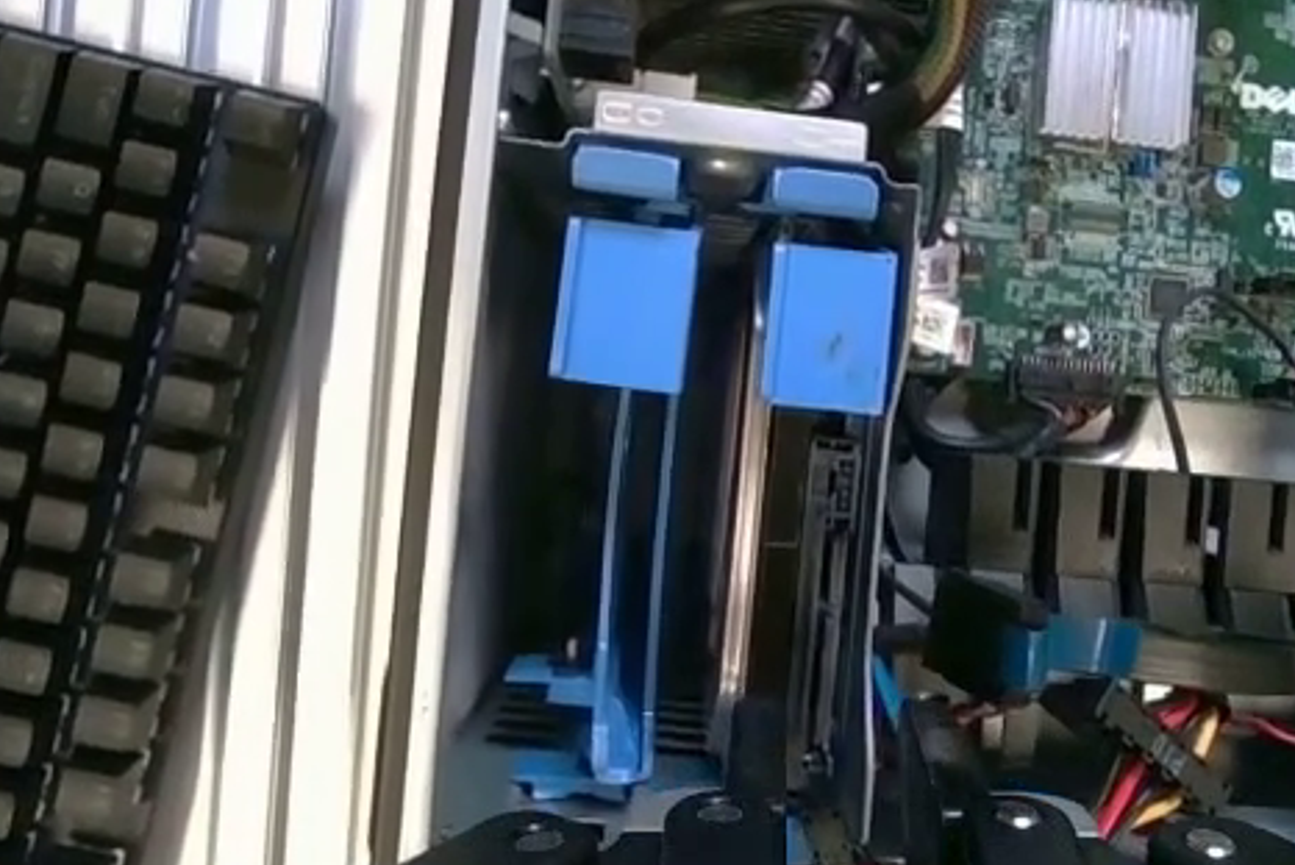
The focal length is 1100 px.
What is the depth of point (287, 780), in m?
0.325
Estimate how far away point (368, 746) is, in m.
0.325
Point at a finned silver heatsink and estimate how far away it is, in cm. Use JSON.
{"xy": [1118, 84], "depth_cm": 31.8}
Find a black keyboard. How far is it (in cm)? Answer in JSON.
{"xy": [93, 209], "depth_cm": 28.8}
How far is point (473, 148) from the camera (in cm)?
16.0
